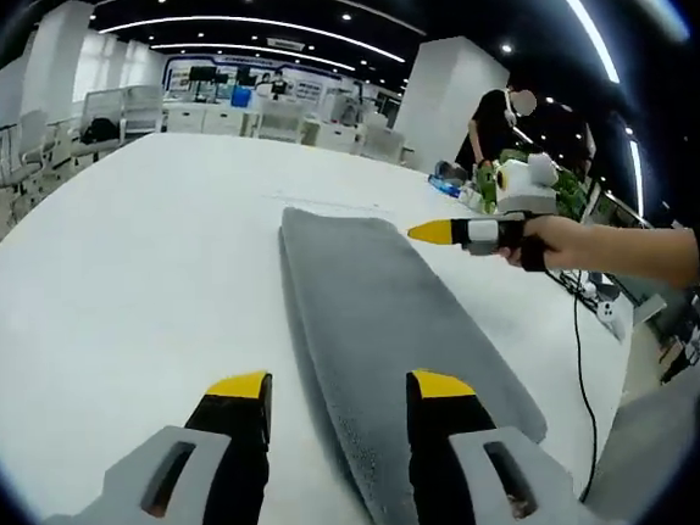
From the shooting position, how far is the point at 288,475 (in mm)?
109

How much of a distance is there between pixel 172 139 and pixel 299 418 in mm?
910

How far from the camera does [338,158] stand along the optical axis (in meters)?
0.887

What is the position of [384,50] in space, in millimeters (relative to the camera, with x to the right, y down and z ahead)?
(710, -4320, 3937)

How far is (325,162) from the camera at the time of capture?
2.525 feet

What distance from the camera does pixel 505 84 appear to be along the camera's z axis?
8.511 ft

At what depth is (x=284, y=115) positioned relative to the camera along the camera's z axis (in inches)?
92.02

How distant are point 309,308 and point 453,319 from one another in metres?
0.147

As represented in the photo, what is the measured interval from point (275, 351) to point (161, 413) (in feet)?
0.333

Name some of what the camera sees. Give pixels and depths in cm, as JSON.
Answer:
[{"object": "grey terry towel", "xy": [389, 327], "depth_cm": 22.2}, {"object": "white worktop", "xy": [127, 266], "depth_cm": 19.3}]

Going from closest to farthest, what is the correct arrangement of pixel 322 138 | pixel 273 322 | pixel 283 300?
pixel 273 322
pixel 283 300
pixel 322 138

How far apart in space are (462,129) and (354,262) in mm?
3330

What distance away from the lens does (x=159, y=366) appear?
135 mm

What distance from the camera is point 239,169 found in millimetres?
510

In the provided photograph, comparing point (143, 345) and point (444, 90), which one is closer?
point (143, 345)

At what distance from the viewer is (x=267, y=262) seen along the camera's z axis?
0.275 m

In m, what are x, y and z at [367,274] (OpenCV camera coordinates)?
(0.019, 0.013, 0.280)

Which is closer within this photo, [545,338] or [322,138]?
[545,338]
